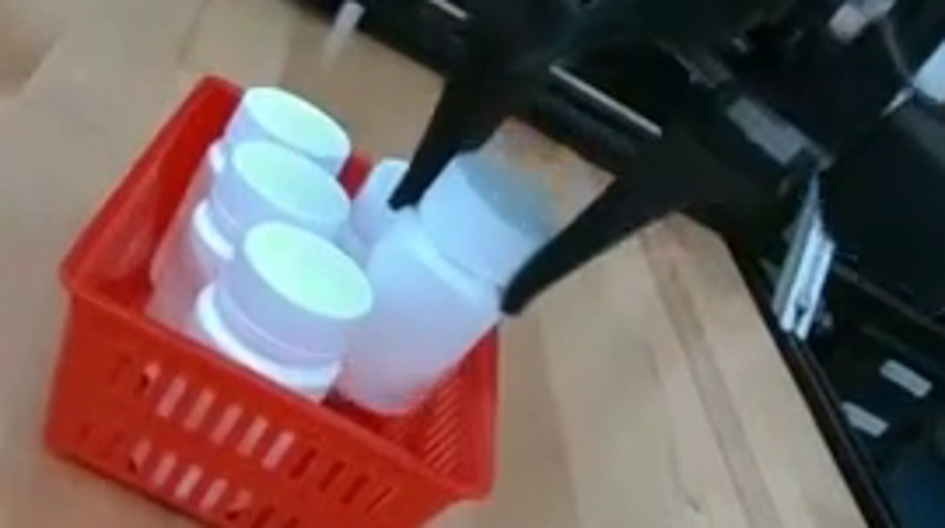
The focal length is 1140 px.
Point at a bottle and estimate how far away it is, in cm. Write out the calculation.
Pixel: (460, 243)
Endpoints: (374, 245), (492, 327)
Size in the image = sqrt((492 - 374)**2 + (327 - 245)**2) = 144 px
Actual size ~ 4.0 cm
Depth = focal length * actual size / size in the image = 1140 * 4.0 / 144 = 31.7 cm
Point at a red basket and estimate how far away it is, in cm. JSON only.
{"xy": [320, 480], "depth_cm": 28.6}
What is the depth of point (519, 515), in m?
0.396
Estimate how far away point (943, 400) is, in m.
0.887
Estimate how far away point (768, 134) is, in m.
0.274
